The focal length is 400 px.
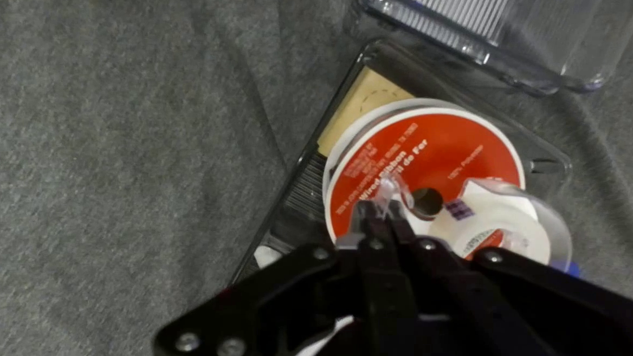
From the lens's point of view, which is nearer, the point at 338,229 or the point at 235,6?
the point at 338,229

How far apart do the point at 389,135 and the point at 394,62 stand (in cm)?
4.4

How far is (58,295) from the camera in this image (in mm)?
235

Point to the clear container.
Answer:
(551, 154)

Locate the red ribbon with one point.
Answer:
[445, 146]

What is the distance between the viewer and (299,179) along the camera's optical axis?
241 mm

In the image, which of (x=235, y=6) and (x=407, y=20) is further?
(x=235, y=6)

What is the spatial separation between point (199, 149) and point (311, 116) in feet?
0.23

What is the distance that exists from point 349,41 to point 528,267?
165mm

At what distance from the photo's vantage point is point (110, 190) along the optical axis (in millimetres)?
230

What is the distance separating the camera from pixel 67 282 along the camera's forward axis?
234 mm

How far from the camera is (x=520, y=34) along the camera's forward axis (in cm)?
24.4

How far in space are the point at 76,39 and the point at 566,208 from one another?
12.55 inches

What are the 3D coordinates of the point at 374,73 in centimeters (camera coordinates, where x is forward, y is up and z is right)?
(20.9, 5.4, 3.0)

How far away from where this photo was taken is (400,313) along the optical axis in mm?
88

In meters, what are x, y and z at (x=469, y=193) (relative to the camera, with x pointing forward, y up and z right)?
(0.189, -0.007, 0.072)

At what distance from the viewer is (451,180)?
19.5 cm

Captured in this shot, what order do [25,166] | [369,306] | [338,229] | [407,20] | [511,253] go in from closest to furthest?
[369,306] < [511,253] < [407,20] < [338,229] < [25,166]

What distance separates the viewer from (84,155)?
0.23m
